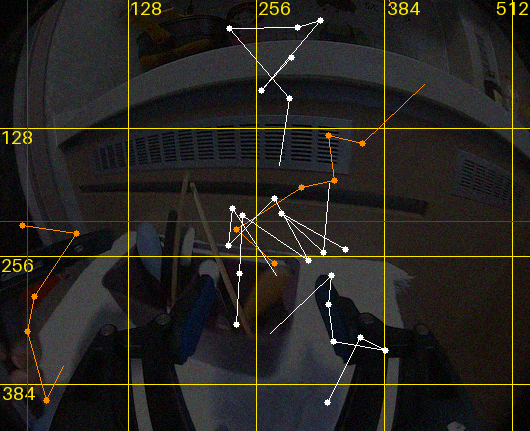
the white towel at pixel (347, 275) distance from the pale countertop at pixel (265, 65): 0.329 meters
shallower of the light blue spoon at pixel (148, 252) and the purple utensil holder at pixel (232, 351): The purple utensil holder
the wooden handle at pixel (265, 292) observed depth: 0.174 meters
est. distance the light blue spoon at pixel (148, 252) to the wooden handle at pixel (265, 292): 0.132 meters
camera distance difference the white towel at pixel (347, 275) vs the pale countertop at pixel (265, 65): 0.101 meters
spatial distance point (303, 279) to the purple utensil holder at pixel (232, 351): 0.184 meters
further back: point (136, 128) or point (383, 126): Point (136, 128)
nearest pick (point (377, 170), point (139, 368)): Point (139, 368)
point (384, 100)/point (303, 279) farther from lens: Point (303, 279)
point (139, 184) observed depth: 0.387 meters
